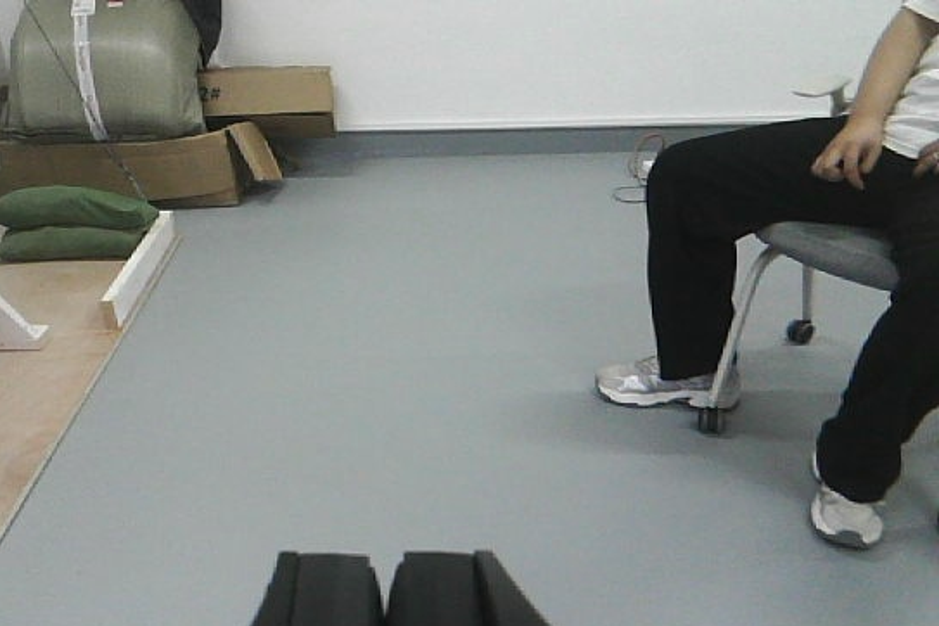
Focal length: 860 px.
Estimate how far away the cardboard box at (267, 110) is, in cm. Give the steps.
True span ≈ 22.9 cm
Edge pixels: (267, 68), (267, 135)
Apparent span = 135 − 68 = 67 px
Depth = focal length × true span / apparent span = 860 × 22.9 / 67 = 293.9 cm
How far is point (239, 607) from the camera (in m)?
1.354
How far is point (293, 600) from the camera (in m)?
0.111
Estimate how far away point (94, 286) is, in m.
2.396
